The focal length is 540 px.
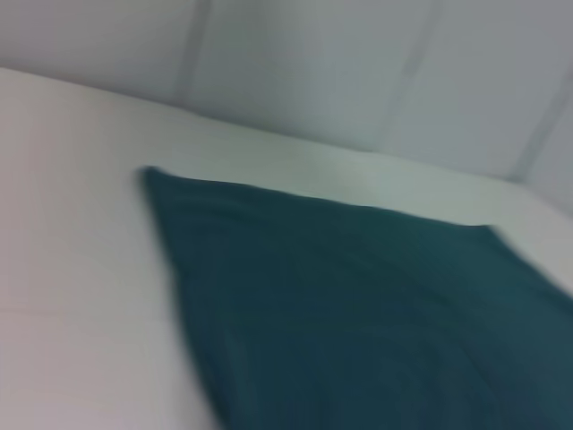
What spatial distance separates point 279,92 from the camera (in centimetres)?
94.9

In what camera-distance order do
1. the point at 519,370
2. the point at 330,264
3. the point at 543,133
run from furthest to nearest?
the point at 543,133, the point at 330,264, the point at 519,370

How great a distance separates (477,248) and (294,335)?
1.293ft

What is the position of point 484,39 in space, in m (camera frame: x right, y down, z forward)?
(0.376, -0.330, 1.013)

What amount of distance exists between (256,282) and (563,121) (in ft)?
3.17

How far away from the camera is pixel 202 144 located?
775 millimetres

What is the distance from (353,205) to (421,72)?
0.41 metres

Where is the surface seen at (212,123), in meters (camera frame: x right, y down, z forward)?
(-0.110, -0.156, 0.888)

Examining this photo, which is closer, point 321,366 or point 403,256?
point 321,366

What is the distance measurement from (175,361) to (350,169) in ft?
1.93

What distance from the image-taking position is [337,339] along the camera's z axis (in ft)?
1.39

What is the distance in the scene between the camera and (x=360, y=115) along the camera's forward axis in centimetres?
101.2

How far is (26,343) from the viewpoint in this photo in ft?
1.08

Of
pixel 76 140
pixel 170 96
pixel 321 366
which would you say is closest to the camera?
pixel 321 366

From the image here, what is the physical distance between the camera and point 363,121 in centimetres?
102.0

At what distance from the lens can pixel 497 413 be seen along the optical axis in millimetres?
401

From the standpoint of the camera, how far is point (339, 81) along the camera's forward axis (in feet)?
3.18

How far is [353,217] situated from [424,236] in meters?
0.10

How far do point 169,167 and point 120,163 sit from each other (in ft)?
0.19

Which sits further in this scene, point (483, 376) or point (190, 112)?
point (190, 112)

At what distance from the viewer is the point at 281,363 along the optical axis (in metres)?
0.38

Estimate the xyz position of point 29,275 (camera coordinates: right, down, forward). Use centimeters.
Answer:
(-17.7, 4.0, 38.8)

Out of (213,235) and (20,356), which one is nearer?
(20,356)
